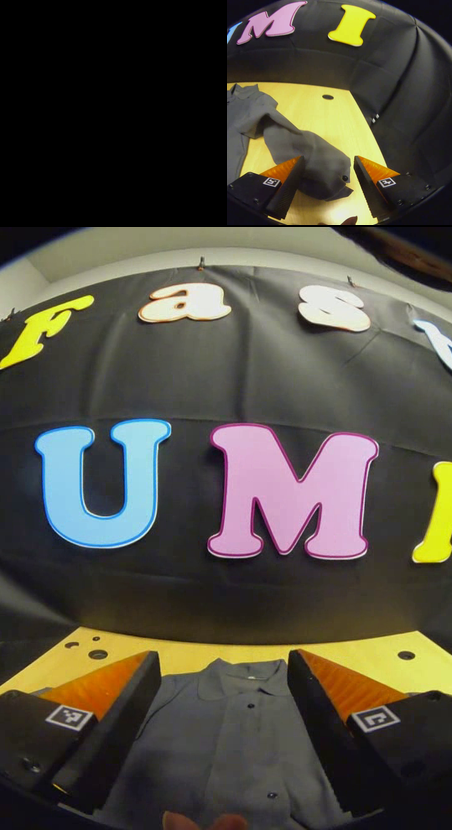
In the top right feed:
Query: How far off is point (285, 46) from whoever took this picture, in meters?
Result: 0.317
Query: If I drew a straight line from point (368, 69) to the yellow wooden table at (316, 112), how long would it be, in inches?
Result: 14.8
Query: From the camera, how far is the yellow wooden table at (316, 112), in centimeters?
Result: 31.9
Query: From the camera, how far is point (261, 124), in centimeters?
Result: 18.2
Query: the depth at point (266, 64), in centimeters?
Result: 36.3
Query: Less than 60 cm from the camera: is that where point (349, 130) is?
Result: yes
